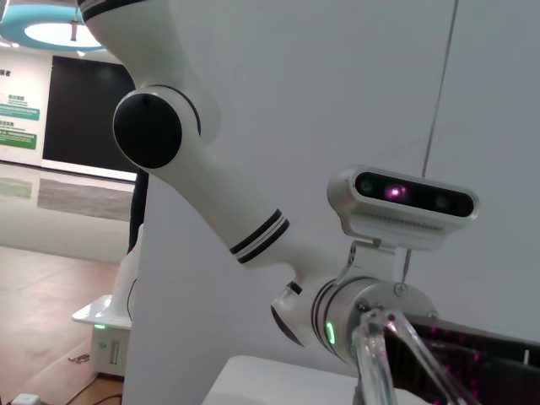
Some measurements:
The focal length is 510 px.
Tell me the distance between the spot at pixel column 46, row 82 and the spot at pixel column 97, row 142. (Unit: feet) Digits only. Answer: 2.8
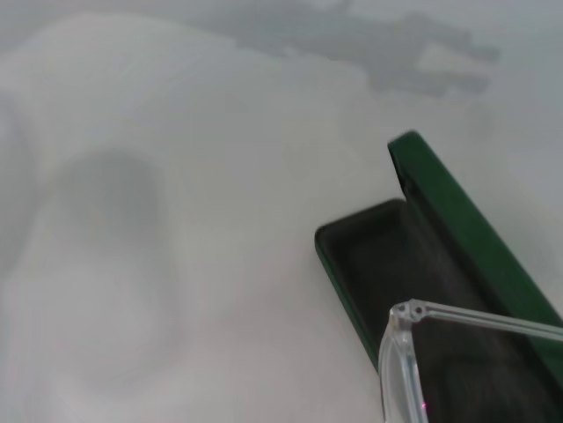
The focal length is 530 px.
Tell me the distance between the spot at pixel column 84, row 384 and the spot at pixel column 103, row 68. (Unit: feet) Digits only. Answer: 0.8
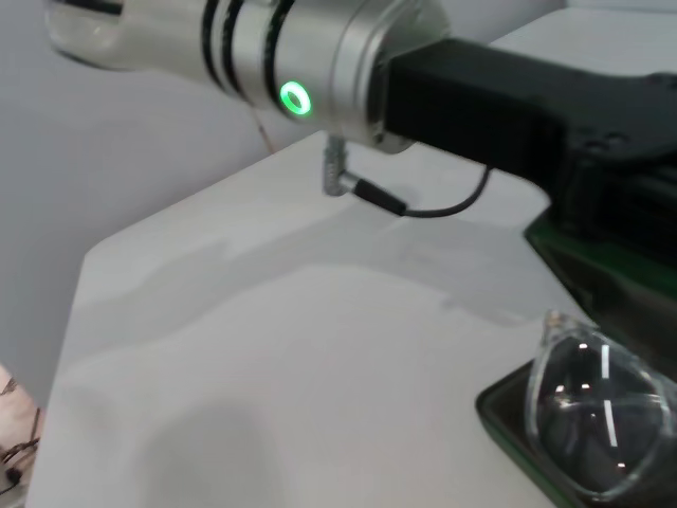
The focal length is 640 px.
Tell me the distance between the case located at column 513, row 415 and the spot at pixel column 303, row 129. (Unit: feet) Digits only. Answer: 1.5
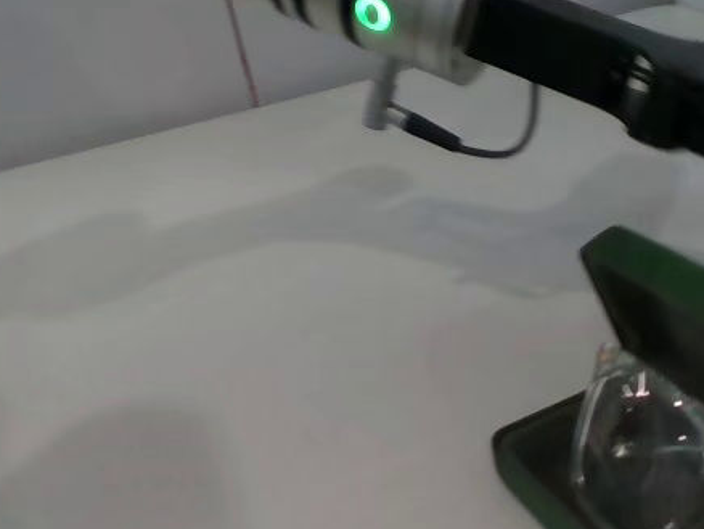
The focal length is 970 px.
Tell me the distance between the spot at pixel column 389, row 486 and the spot at pixel column 618, row 465. (Unit: feet) Digits only. Answer: 0.3
